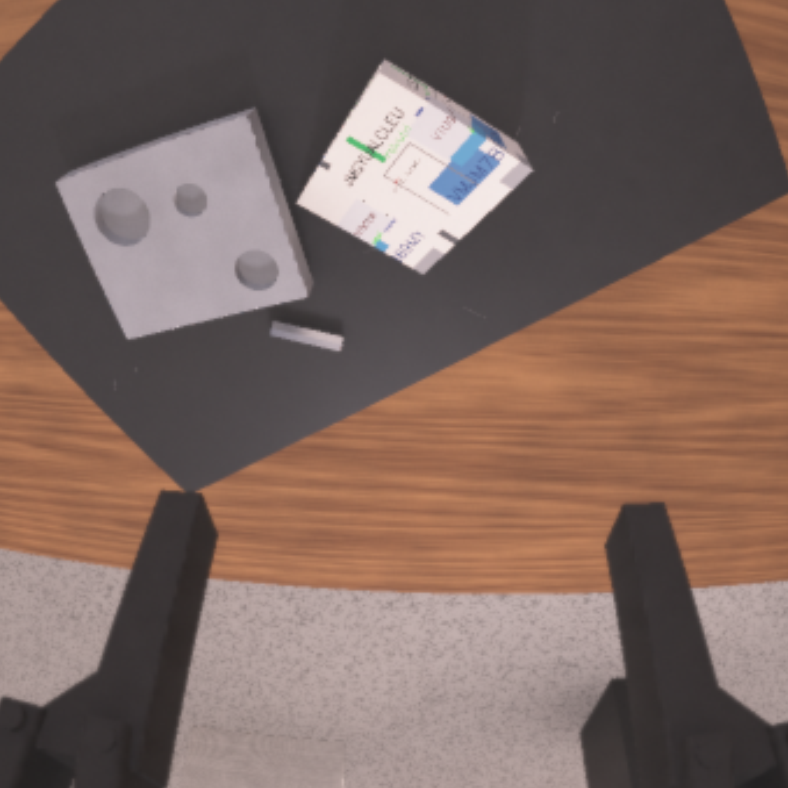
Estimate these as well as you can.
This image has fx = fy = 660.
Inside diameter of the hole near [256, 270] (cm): 2.0 cm
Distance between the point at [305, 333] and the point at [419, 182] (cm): 9.6 cm
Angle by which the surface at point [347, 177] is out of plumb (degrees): 62 degrees
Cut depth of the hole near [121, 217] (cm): 0.8 cm
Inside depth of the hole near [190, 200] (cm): 0.5 cm
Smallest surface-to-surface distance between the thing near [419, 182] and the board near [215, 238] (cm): 0.4 cm
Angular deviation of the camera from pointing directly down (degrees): 36 degrees
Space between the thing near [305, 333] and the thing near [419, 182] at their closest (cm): 4.7 cm
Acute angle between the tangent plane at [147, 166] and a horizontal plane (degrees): 0 degrees
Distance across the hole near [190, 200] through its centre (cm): 1.5 cm
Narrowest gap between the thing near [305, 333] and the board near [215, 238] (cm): 1.3 cm
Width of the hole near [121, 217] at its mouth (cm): 2.8 cm
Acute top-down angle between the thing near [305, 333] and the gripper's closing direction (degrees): 14 degrees
